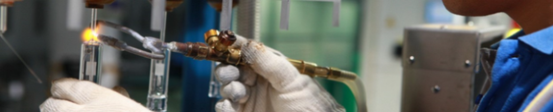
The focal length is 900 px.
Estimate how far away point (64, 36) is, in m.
1.226
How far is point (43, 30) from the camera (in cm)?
125.3
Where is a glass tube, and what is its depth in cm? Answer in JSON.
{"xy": [91, 62], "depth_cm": 113.1}
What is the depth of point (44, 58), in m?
1.238
